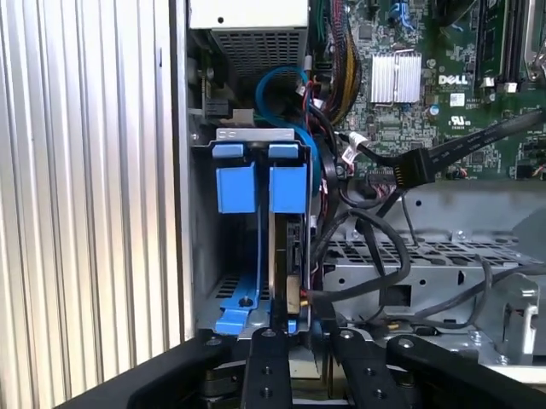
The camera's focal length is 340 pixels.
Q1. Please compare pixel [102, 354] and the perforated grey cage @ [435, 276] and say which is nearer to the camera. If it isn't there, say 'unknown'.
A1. perforated grey cage @ [435, 276]

